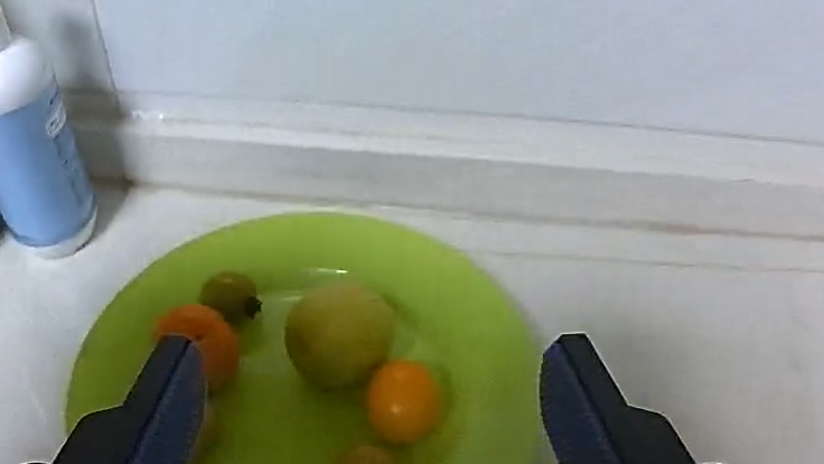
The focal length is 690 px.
### Looking at this photo, what's the depth of the small orange at 403,404? Give it in millimeters. Number only.
279

### From this photo, how wide is the small orange at 403,404? Give it in millimeters. Number only.
33

